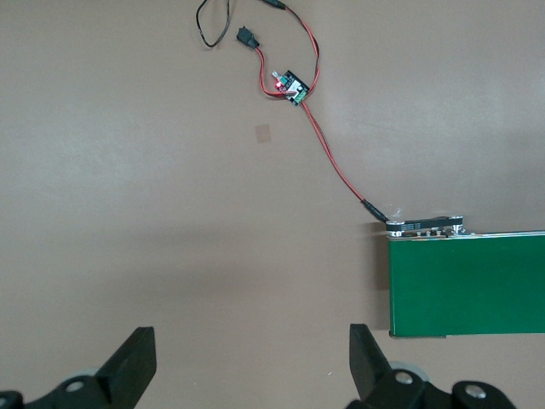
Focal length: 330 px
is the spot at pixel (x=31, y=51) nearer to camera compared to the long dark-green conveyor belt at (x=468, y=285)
no
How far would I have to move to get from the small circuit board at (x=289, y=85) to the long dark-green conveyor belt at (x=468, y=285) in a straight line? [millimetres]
412 mm
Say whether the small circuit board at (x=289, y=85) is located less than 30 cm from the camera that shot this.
no
